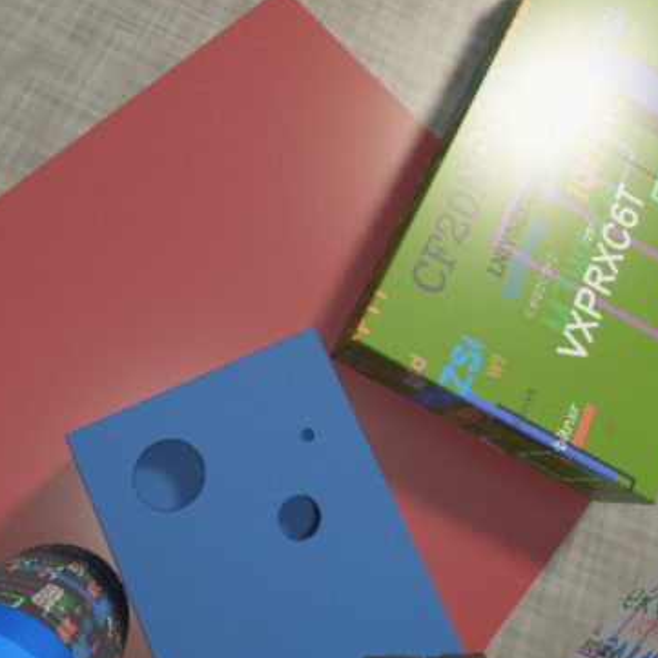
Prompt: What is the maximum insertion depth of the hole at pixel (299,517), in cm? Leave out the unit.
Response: 1.2

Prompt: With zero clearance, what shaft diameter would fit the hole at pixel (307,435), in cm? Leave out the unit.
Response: 0.4

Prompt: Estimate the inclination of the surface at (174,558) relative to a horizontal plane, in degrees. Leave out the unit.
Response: 0

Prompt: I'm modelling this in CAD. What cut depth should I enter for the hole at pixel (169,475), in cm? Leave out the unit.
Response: 1.2

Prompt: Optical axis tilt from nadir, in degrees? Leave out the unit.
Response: 16

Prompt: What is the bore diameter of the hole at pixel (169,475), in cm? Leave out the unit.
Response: 2.1

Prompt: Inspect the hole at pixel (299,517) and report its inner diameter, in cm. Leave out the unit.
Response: 1.3

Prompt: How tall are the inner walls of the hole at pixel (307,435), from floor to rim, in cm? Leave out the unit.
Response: 0.3

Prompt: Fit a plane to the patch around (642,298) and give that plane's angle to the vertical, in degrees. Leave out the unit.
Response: 90

